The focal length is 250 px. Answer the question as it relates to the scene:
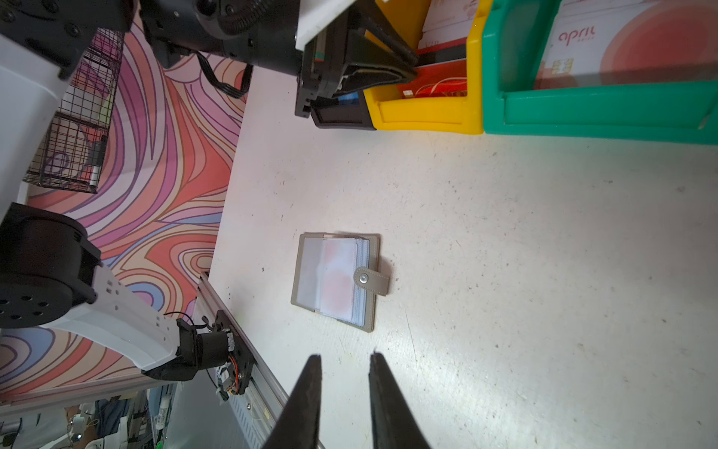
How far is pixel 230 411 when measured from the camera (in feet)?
1.63

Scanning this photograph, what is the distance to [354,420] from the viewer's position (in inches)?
11.28

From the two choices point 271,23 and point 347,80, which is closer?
point 271,23

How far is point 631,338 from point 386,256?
18.8 cm

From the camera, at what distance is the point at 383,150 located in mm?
315

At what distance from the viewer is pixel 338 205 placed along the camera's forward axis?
35.9cm

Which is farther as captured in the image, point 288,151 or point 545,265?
point 288,151

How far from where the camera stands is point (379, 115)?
0.27 meters

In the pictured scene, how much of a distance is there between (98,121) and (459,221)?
65.5 cm

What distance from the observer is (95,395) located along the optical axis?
2.098ft

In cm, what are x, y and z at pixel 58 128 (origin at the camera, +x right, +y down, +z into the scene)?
(-52.3, -16.6, 45.7)

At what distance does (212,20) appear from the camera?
15.8cm

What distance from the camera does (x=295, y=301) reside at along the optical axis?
0.39 meters

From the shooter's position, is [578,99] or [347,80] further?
[347,80]

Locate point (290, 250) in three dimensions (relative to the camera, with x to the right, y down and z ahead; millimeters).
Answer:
(-94, 41, 433)

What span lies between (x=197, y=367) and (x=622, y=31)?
65.3 cm

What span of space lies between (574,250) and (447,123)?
132 mm

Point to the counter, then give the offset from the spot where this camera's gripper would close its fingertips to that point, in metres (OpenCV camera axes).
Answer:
(505,272), offset (0.131, -0.014, 0.108)
